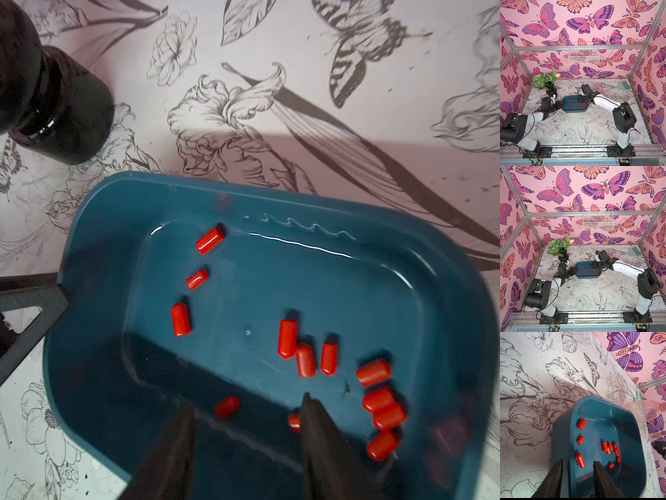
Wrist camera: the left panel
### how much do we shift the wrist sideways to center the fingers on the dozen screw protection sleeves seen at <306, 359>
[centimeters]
Right: 3.6 cm

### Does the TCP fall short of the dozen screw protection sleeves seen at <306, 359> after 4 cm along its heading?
Yes

